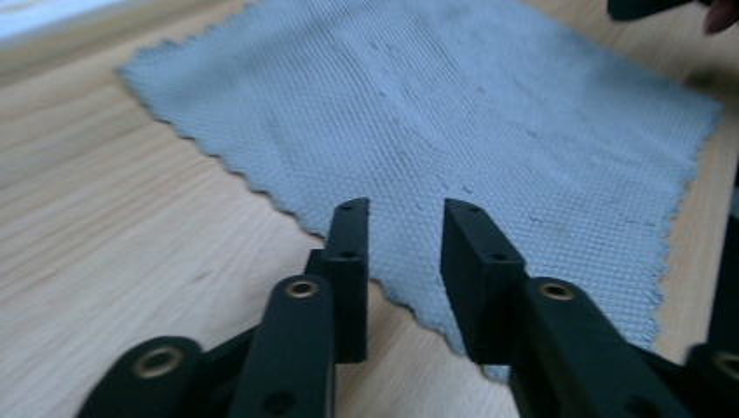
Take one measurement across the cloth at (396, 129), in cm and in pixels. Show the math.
True span ~ 24.1 cm
Endpoints: (206, 32), (665, 267)
Apparent span = sqrt((665 - 206)**2 + (267 - 32)**2) = 516 px
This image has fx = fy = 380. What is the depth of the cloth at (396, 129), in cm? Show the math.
Depth = focal length * true span / apparent span = 380 * 24.1 / 516 = 17.7 cm
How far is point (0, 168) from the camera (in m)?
0.130
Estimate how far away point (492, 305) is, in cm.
7.5
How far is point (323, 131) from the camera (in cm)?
16.6
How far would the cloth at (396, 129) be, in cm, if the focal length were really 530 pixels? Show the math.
Depth = focal length * true span / apparent span = 530 * 24.1 / 516 = 24.8 cm
